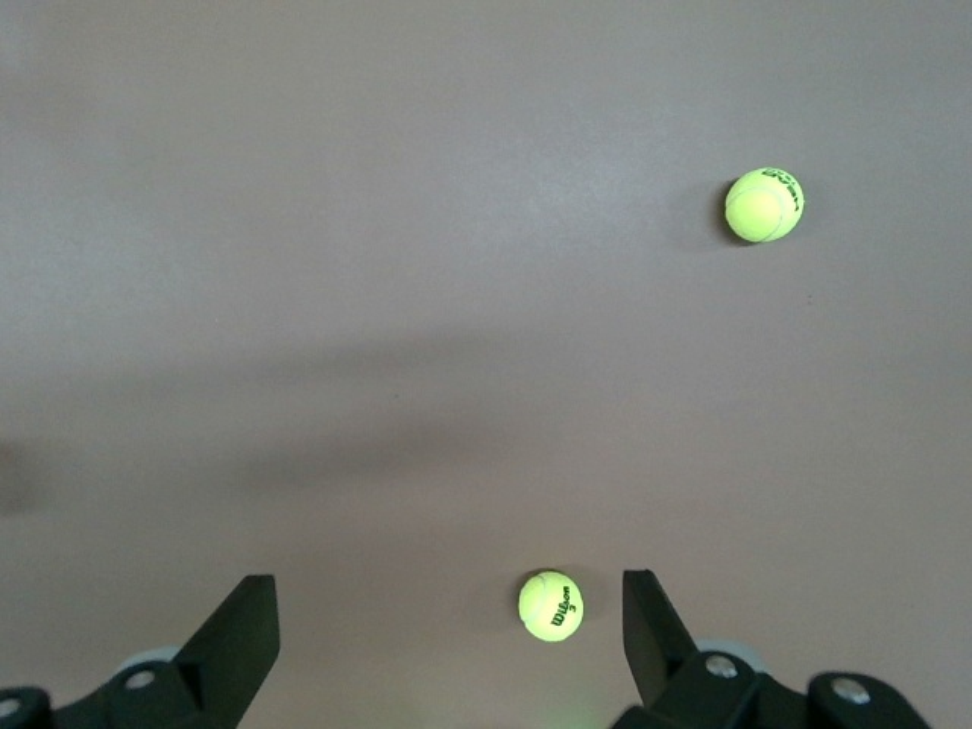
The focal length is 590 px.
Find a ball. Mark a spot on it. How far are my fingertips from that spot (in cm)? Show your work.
Where the fingertips would meet: pixel (451, 580), depth ≈ 16.4 cm
Ball: pixel (764, 201), depth ≈ 52.4 cm
Ahead = object depth − fingertip depth = 52.4 − 16.4 = 36.0 cm
Right of the fingertips ≈ 25.7 cm
Down from the fingertips ≈ -20.8 cm
Distance = √(ahead² + right² + down²) = √(36.0² + 25.7² + (-20.8)²) = 48.9 cm
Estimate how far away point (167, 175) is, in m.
0.576
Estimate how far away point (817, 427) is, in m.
0.613
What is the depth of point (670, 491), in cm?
62.8
